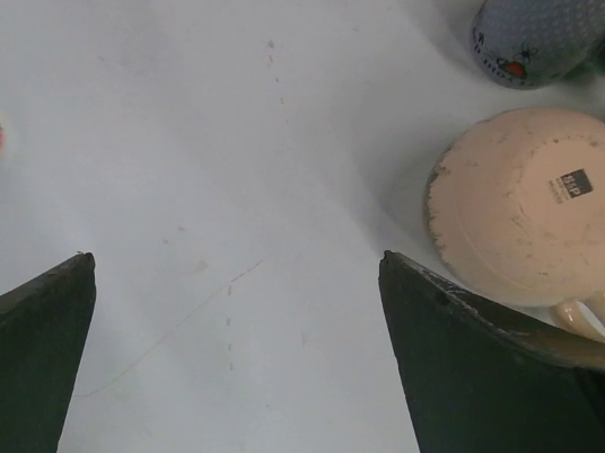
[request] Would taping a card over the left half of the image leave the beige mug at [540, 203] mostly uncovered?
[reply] yes
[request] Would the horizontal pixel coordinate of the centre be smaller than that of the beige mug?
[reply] yes
